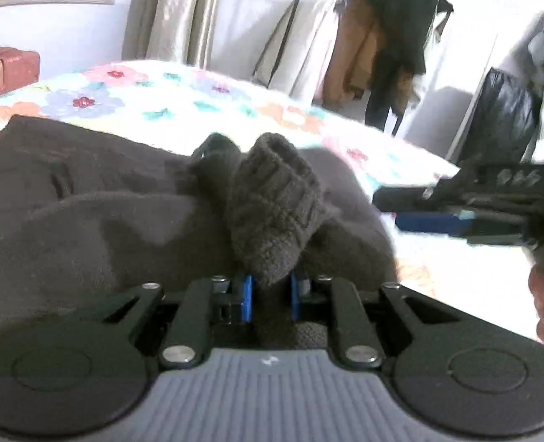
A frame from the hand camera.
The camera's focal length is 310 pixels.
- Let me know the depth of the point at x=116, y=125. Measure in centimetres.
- ~39.4 centimeters
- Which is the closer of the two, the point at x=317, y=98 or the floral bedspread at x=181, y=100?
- the floral bedspread at x=181, y=100
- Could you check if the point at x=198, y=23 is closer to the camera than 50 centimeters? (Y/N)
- N
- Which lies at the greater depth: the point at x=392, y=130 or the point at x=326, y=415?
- the point at x=392, y=130
